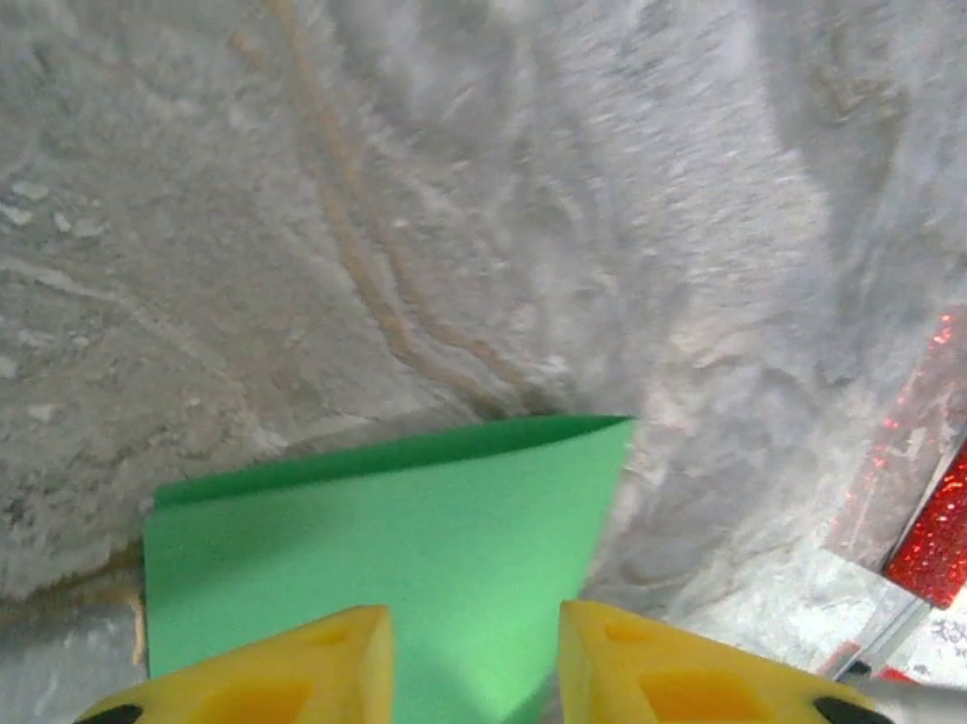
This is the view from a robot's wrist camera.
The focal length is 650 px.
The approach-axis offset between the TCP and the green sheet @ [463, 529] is 0.036 meters.
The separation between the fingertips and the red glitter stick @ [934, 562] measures 0.425 meters.
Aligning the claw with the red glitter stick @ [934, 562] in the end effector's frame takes 0.288 meters to the right and 0.192 meters down.
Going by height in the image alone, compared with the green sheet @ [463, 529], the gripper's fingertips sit lower.
